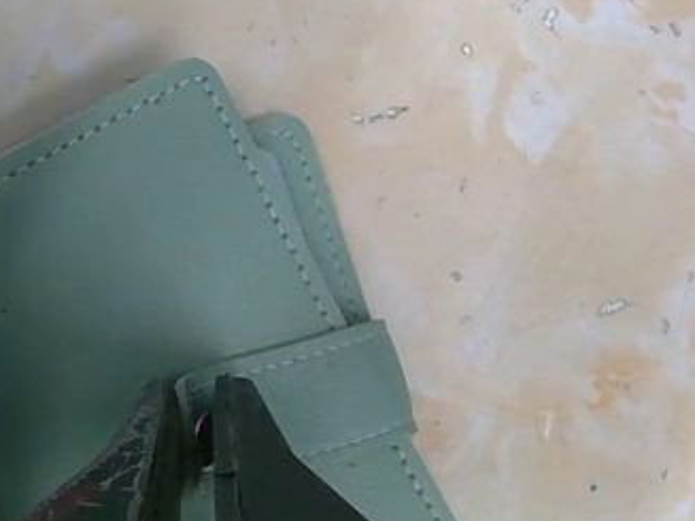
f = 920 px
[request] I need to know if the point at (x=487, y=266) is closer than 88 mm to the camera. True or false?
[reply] false
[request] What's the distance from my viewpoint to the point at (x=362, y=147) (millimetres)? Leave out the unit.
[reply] 175
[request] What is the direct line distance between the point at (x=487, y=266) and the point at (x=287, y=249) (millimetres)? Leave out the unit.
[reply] 48
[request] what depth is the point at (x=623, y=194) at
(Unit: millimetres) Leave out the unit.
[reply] 194
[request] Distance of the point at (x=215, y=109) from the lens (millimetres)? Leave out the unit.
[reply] 149
